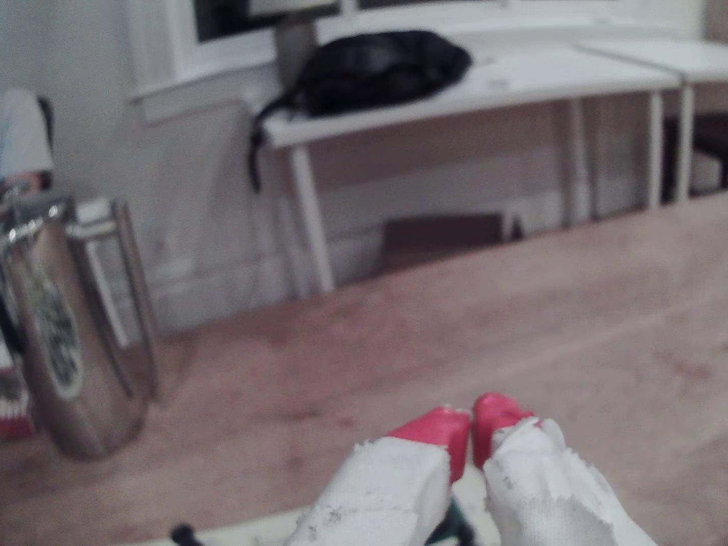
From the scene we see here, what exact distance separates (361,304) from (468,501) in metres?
0.227

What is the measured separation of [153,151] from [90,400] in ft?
4.911

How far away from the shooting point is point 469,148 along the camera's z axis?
6.442 feet

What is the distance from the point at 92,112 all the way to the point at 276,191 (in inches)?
26.11

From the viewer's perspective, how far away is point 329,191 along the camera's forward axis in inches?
75.18

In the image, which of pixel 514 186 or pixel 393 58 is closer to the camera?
pixel 393 58

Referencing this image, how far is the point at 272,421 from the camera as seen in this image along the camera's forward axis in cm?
41.8

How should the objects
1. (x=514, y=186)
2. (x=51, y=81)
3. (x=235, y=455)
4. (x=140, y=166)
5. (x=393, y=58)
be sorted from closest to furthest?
(x=235, y=455)
(x=393, y=58)
(x=51, y=81)
(x=140, y=166)
(x=514, y=186)

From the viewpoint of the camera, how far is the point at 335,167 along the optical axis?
6.166 ft

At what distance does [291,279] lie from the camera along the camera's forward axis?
205.3cm

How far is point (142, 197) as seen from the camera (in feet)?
5.964

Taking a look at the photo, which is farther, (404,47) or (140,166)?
(140,166)

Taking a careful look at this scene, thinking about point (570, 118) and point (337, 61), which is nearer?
point (337, 61)

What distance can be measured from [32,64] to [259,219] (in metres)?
0.945

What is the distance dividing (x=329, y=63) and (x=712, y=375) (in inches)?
42.68

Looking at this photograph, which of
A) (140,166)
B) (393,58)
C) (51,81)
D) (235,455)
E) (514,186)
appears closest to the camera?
(235,455)

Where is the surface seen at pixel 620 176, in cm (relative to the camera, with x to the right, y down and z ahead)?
(94.2, -36.7, 214.1)

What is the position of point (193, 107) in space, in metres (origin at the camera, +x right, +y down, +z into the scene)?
(-0.513, -0.492, 1.730)

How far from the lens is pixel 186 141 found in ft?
5.818

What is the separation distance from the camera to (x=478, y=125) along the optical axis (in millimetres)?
1931

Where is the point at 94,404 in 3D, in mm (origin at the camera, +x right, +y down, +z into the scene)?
(-199, 94, 404)

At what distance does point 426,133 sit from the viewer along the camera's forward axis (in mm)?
1903

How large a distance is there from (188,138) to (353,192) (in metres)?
0.547
